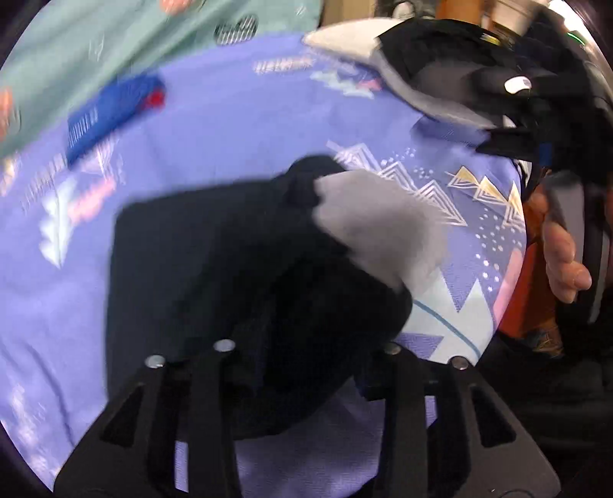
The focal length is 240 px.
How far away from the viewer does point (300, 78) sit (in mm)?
431

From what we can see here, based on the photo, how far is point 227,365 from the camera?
0.07m

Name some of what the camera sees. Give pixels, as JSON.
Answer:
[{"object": "pants", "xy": [229, 268]}]

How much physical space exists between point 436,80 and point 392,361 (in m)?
0.52

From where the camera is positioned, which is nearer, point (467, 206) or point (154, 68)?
point (467, 206)

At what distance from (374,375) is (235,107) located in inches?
16.11

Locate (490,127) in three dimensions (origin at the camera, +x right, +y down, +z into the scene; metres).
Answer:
(0.330, -0.210, 0.288)

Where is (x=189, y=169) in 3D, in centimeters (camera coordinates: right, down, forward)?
(-14.3, -9.1, 25.3)

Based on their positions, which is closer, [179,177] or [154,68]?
[179,177]

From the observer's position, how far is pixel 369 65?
18.28 inches

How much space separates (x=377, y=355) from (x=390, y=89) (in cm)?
58.4

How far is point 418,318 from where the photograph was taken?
0.15m

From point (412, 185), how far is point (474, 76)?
343 millimetres

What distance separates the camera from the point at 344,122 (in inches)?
13.08

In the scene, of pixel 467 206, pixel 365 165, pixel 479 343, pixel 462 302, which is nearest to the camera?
pixel 479 343

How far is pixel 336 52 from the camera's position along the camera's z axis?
48.8 cm

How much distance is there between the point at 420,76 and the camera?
36.1cm

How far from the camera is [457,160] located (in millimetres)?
294
